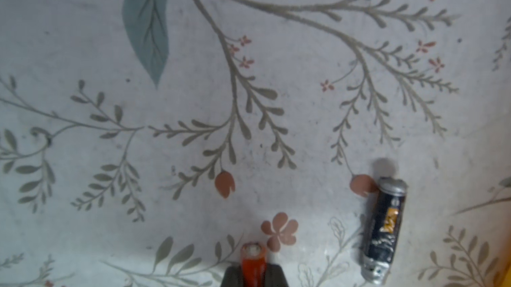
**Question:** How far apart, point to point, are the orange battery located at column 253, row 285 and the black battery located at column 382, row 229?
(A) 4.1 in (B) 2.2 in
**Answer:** (B)

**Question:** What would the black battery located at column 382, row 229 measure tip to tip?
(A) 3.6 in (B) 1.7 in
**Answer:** (B)

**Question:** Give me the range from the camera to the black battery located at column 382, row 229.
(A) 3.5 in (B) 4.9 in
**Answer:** (A)

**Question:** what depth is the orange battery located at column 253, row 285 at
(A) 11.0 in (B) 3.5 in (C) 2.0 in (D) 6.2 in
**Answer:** (B)

